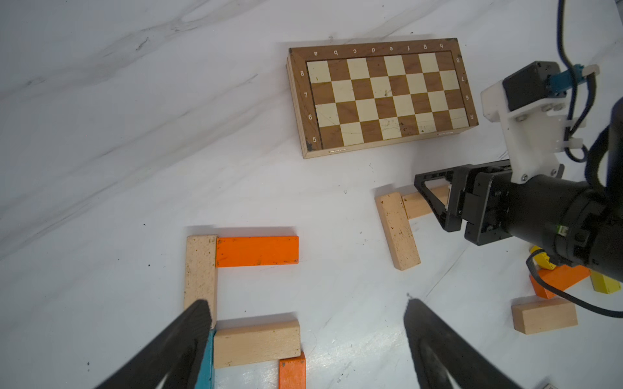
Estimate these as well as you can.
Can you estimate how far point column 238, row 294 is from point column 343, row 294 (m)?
around 0.122 m
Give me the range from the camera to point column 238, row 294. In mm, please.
around 245 mm
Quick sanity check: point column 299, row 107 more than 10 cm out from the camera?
yes
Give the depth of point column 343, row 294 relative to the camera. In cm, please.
around 26.5 cm
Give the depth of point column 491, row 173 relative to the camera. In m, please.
around 0.199 m
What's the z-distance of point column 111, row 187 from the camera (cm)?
around 23.5 cm
